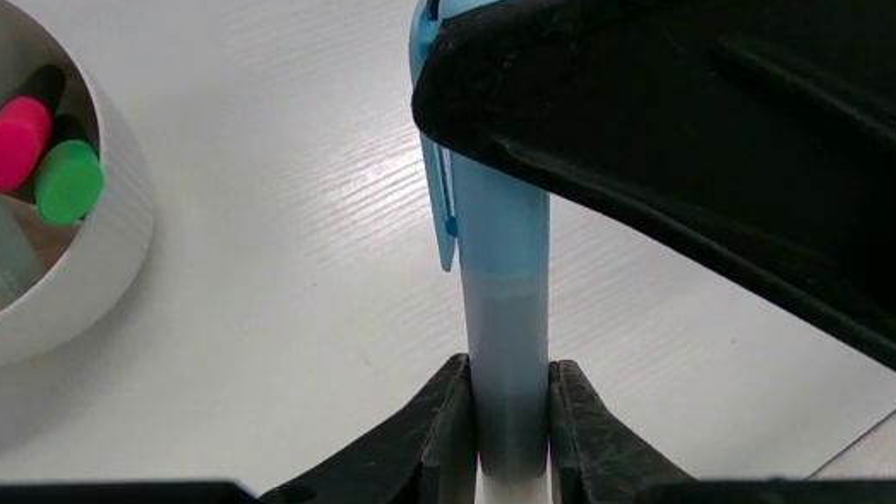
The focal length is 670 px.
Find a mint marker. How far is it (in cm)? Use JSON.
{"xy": [69, 179], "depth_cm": 22.6}
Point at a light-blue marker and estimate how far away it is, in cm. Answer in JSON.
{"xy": [489, 213], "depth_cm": 9.9}
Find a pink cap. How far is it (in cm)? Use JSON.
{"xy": [19, 131], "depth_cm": 22.2}
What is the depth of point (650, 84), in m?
0.077
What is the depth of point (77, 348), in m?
0.315
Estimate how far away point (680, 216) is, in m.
0.085
